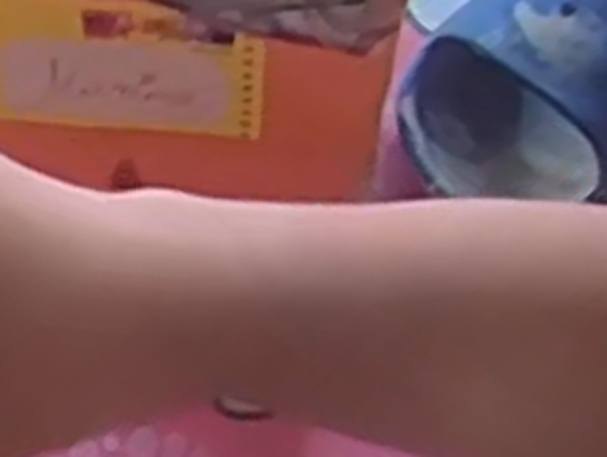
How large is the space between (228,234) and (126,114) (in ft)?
0.64

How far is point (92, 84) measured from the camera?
45.1cm

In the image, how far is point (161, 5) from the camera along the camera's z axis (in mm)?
421

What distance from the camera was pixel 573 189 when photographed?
0.49 metres

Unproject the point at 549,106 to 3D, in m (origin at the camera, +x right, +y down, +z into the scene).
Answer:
(0.078, -0.039, 0.480)

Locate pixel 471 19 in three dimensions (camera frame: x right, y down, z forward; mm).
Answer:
(56, -70, 498)

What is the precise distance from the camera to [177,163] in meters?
0.48

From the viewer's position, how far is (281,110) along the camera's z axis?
0.46 meters

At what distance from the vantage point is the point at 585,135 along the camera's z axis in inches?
18.85

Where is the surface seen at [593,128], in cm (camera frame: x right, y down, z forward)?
(9.3, -3.2, 48.3)

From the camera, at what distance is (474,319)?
307 millimetres

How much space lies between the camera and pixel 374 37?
0.44 m

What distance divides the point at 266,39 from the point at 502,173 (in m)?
0.11

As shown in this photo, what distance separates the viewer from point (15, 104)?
0.46 meters

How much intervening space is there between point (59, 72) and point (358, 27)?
0.09 metres

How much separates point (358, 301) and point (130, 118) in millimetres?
191
